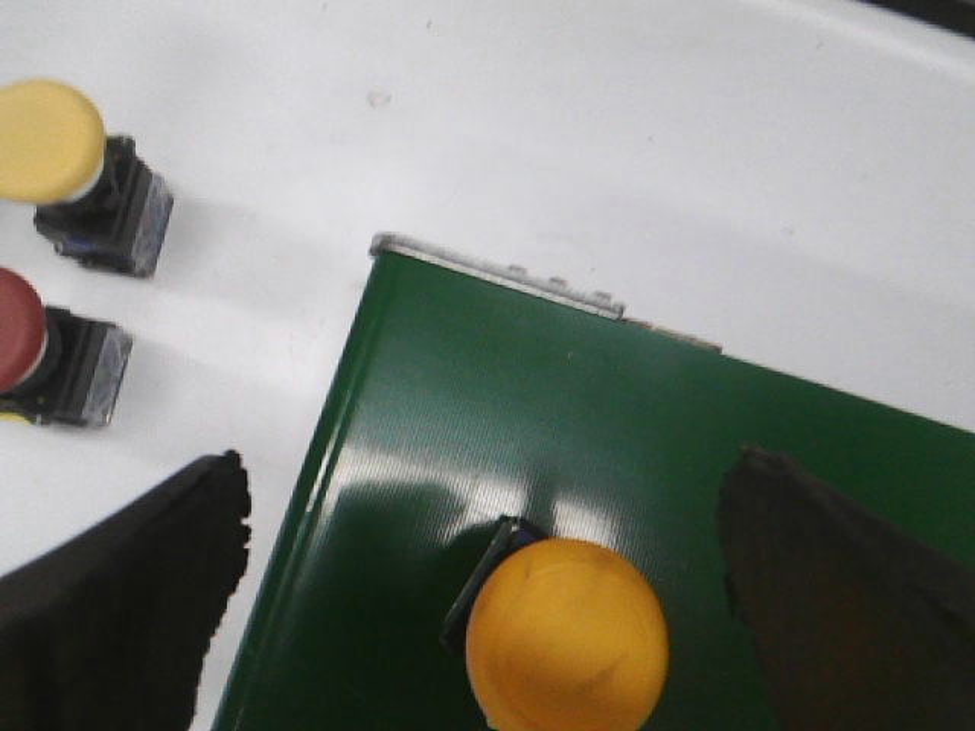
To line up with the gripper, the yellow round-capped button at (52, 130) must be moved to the right in this image.
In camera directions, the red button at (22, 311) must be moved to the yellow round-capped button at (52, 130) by 0.3 cm right, 5.2 cm up and 1.0 cm forward.
